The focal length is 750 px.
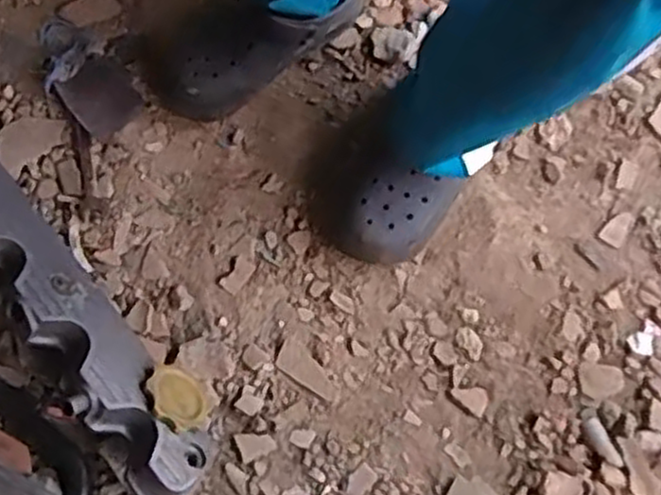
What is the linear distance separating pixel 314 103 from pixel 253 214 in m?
0.168

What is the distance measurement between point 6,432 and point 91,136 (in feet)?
1.172

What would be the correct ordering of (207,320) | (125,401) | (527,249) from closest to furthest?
(125,401)
(207,320)
(527,249)

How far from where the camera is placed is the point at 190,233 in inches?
33.91

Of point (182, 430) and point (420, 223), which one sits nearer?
point (182, 430)

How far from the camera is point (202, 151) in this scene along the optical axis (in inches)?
35.27

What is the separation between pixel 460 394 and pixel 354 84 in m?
0.389

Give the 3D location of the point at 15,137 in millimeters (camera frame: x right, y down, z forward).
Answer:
(-381, -134, 848)

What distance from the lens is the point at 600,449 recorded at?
0.889 meters

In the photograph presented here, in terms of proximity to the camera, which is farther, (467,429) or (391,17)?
(391,17)

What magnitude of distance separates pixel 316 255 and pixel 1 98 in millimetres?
433

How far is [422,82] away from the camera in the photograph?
0.723 metres

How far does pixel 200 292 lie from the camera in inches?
33.29

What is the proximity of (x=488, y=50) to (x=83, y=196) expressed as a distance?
0.466 meters

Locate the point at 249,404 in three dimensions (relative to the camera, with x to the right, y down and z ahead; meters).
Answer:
(-0.091, 0.171, 0.819)

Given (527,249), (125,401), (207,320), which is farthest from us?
(527,249)

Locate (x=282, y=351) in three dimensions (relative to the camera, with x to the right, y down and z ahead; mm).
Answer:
(-57, 116, 845)

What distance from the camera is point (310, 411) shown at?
0.834 m

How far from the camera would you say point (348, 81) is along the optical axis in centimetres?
95.7

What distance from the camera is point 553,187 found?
967 mm

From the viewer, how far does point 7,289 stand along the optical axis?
71.1 centimetres

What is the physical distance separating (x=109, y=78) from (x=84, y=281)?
27.7 cm

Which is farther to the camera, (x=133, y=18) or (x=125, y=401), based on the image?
(x=133, y=18)
